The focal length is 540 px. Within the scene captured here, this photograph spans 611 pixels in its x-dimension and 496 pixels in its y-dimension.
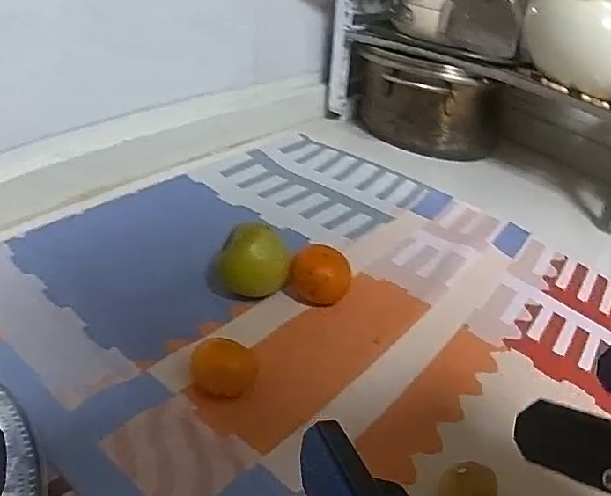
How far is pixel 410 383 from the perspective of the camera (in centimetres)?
30.6

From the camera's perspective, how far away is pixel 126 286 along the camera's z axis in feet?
1.141

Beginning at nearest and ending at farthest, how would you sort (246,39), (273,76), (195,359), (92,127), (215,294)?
(195,359) < (215,294) < (92,127) < (246,39) < (273,76)

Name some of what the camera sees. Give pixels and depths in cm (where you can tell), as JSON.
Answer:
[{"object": "pot rack", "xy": [495, 79], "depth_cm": 56.0}, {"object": "blue-patterned plate", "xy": [18, 467]}, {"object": "cream kettle", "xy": [585, 31]}]

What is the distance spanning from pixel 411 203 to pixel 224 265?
0.783 feet

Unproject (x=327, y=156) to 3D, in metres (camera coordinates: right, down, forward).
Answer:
(0.027, -0.098, 0.581)

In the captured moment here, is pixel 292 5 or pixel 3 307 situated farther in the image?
pixel 292 5

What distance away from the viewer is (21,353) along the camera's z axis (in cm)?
27.7

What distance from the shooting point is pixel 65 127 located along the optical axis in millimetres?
426

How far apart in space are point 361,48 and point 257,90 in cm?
14.4

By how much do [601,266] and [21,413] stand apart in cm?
50.0

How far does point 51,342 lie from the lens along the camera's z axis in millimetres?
290

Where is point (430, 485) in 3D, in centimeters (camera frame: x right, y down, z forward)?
(6.8, 11.3, 24.6)

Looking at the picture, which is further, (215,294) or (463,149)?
(463,149)

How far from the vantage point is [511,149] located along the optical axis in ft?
2.385

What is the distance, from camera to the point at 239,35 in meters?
0.556

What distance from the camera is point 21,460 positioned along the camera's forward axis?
0.205m

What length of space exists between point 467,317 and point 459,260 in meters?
0.074
